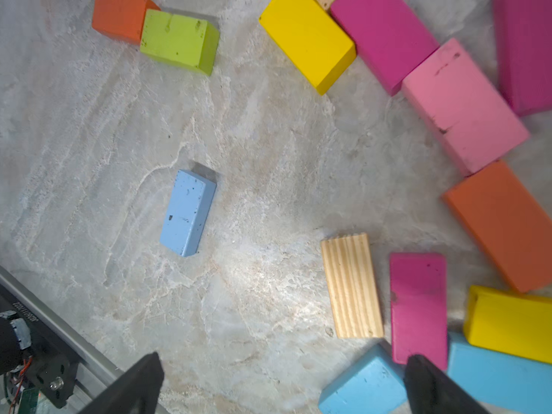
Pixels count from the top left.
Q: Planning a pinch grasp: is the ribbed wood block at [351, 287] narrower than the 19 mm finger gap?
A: no
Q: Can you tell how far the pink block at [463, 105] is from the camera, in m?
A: I'd estimate 0.131 m.
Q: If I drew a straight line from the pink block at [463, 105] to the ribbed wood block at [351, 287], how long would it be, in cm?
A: My estimate is 11.1 cm.
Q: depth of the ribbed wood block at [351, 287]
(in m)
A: That's 0.160 m.
